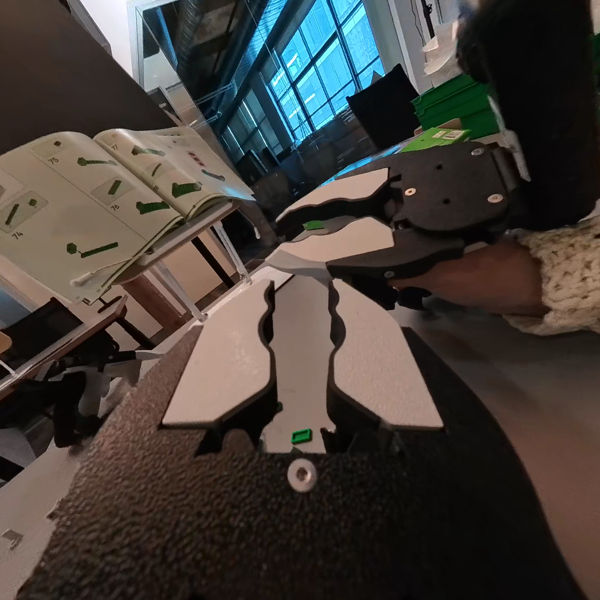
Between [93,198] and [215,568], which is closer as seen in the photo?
[215,568]

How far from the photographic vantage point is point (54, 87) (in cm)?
36.6

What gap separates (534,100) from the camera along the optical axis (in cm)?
8.9

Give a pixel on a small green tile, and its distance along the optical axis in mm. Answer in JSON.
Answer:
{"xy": [301, 435], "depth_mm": 189}

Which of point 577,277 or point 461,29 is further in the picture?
point 577,277

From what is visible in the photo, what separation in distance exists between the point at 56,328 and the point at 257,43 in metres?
5.132

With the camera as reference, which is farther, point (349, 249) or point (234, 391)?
point (349, 249)

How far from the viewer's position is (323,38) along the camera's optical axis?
13.650ft

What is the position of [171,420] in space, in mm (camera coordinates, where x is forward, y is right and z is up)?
(63, -32, -30)

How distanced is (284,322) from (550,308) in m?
0.261

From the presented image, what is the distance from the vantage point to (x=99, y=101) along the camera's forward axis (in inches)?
15.70

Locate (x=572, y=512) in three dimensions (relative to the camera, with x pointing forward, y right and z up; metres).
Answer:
(0.100, 0.109, -0.084)

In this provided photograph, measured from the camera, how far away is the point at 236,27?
12.980ft

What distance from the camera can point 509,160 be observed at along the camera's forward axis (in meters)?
0.132

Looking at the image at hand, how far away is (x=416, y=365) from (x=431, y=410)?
1.5 centimetres

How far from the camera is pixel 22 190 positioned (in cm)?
29.6

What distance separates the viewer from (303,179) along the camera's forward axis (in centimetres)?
372.4

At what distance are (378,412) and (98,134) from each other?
20.73 inches
